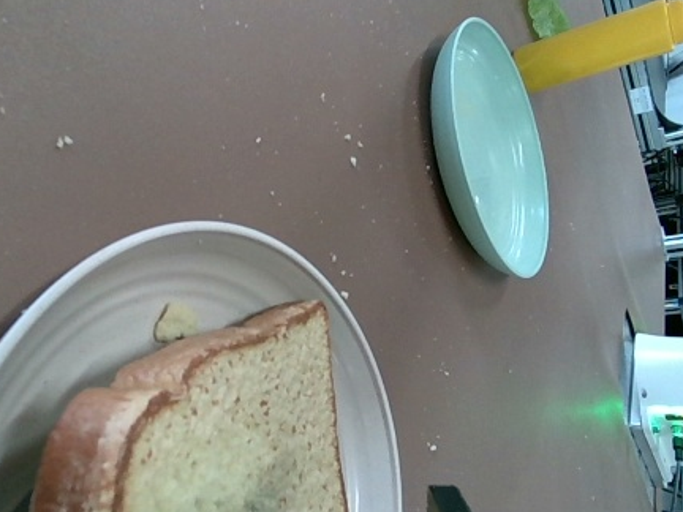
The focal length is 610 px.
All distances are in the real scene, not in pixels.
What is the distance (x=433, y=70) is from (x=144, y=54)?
277 millimetres

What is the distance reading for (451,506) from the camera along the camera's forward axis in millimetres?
137

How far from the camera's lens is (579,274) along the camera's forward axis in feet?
2.424

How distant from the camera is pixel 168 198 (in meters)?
0.217

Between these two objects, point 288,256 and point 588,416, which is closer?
point 288,256

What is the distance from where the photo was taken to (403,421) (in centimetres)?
33.7

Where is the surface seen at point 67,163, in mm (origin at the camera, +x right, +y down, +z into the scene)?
(-86, -29, 184)

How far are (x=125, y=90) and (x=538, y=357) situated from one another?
44.9 centimetres

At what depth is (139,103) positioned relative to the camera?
213 millimetres

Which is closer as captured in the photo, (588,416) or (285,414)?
(285,414)

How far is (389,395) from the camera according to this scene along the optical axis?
328 millimetres

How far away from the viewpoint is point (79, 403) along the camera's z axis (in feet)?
0.471

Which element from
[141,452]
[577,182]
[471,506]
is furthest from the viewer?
[577,182]

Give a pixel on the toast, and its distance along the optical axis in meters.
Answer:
[199, 508], 0.165 meters

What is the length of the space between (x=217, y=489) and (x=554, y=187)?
607mm

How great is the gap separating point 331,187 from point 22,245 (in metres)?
0.169

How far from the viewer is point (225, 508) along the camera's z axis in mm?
176

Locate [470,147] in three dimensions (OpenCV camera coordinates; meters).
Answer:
(0.096, -0.081, 0.473)
